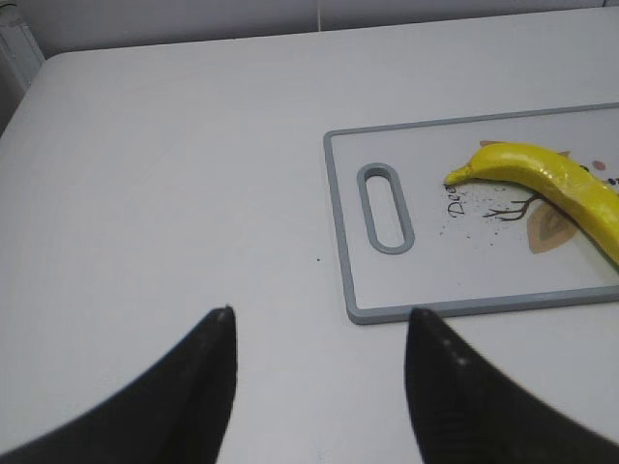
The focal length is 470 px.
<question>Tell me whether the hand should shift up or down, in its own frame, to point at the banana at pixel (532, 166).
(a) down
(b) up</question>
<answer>(a)</answer>
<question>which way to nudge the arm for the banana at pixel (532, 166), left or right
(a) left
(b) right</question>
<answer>(b)</answer>
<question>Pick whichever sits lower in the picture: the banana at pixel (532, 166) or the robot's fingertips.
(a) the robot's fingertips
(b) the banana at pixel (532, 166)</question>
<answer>(a)</answer>
